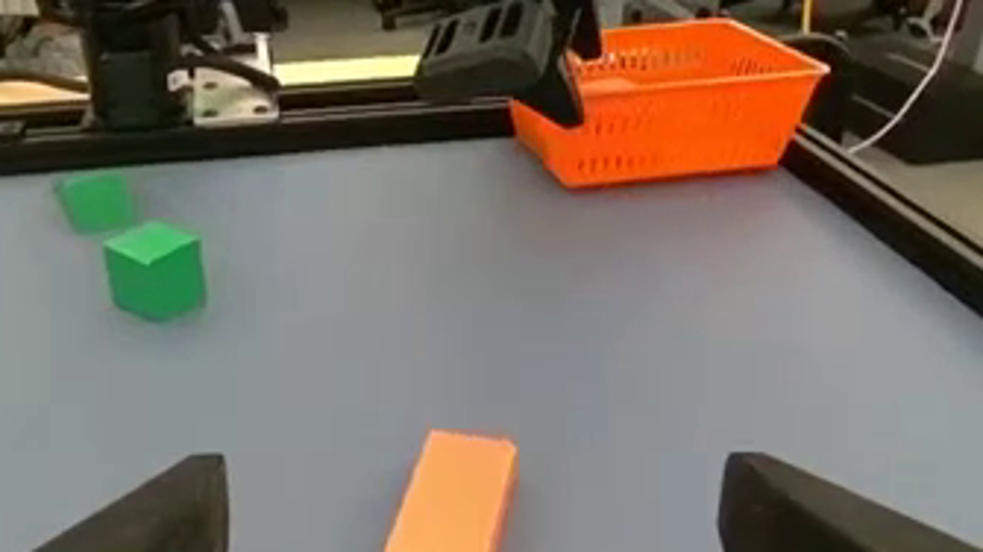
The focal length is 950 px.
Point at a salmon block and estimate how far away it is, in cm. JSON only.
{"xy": [450, 515], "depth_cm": 27.9}
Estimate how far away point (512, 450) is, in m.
0.303
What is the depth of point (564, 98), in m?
0.453
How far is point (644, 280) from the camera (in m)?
0.425
